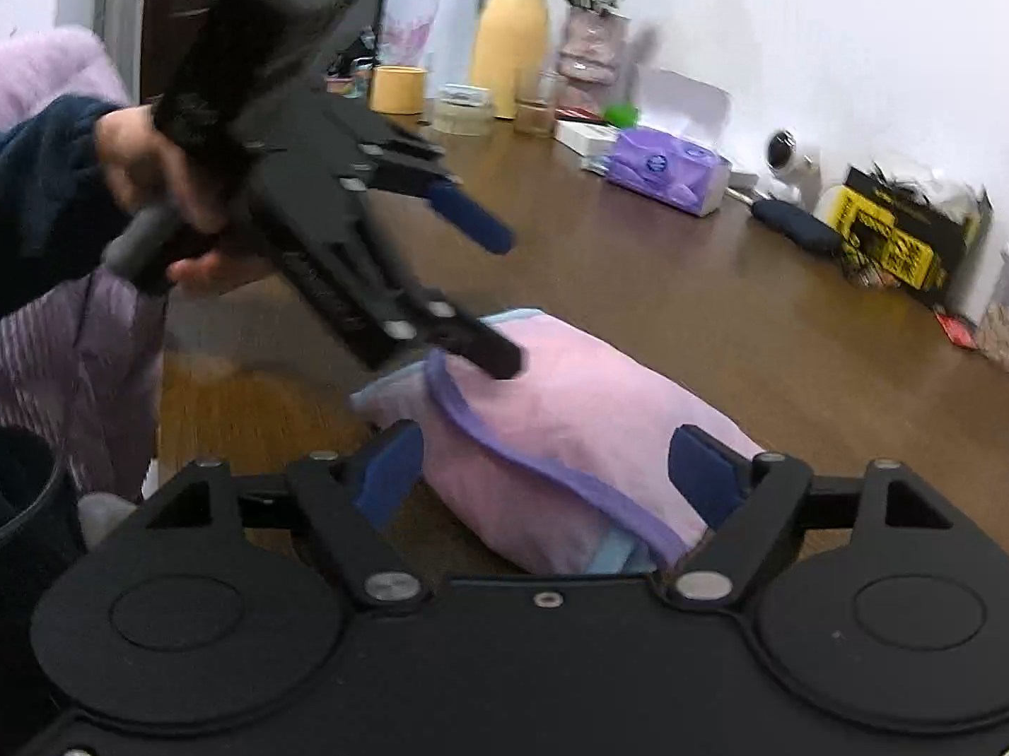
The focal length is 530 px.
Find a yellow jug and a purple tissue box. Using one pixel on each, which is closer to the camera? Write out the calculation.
Yellow jug: at (510, 48), depth ~ 87.0 cm
Purple tissue box: at (651, 162), depth ~ 62.0 cm
Compare the depths: 62.0 < 87.0
Closer: purple tissue box
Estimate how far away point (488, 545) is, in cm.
18.6
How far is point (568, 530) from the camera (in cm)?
17.2
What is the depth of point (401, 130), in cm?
28.0
